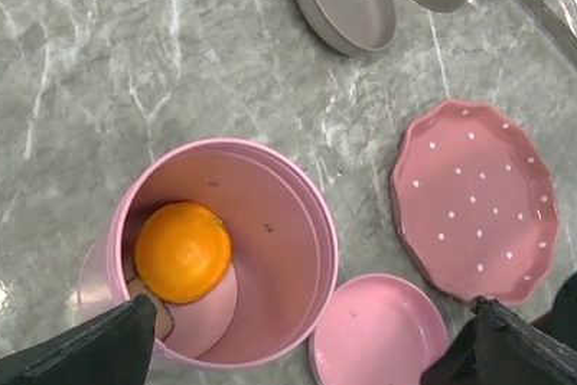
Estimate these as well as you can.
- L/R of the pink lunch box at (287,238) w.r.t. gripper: left
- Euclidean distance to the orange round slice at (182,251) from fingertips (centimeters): 20.6
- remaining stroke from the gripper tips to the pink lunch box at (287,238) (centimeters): 12.0
